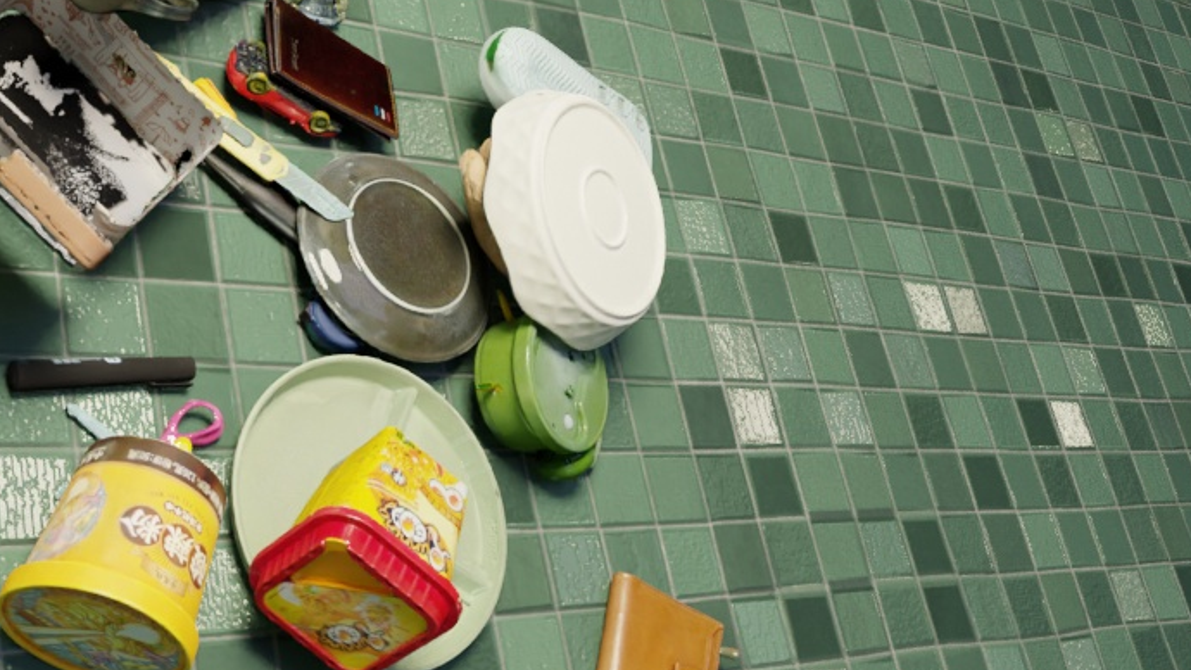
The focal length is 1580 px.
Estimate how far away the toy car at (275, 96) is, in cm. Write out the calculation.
Opposite edges: (237, 42), (329, 139)
Actual size ≈ 10.3 cm
Size in the image = √((329 − 237)² + (139 − 42)²) = 134 px
Depth = focal length × actual size / size in the image = 1580 × 10.3 / 134 = 121.4 cm
